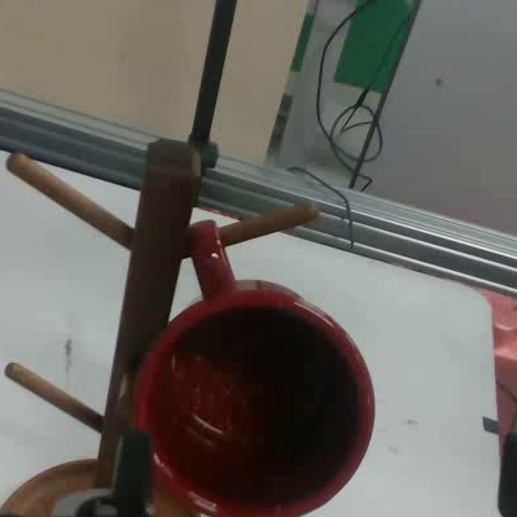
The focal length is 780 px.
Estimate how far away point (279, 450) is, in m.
0.38
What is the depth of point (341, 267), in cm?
84.1
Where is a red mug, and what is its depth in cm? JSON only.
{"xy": [255, 395], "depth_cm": 40.1}
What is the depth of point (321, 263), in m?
0.84
